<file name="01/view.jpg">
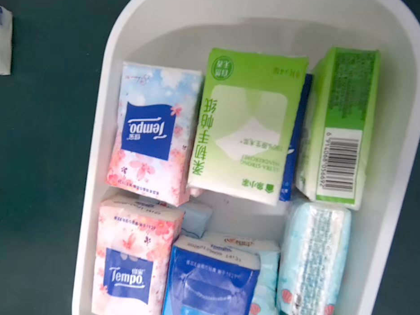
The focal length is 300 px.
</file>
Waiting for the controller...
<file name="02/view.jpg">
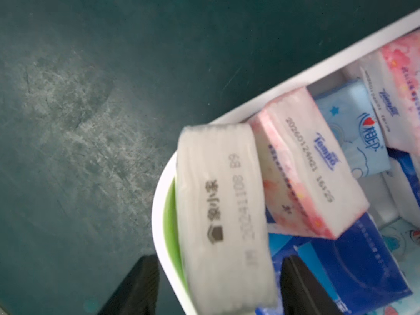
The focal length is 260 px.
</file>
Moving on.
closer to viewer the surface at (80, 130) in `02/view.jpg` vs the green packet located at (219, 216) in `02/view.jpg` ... green packet located at (219, 216) in `02/view.jpg`
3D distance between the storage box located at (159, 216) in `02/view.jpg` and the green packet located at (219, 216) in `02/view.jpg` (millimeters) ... 34
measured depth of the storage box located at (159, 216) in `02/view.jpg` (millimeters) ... 112
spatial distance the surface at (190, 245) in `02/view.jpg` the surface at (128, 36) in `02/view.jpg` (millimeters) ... 144
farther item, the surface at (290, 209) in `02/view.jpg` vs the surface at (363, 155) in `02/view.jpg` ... surface at (363, 155) in `02/view.jpg`
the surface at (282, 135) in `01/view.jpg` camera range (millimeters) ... 172
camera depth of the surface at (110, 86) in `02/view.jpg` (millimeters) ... 179
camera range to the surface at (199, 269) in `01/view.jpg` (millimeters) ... 179
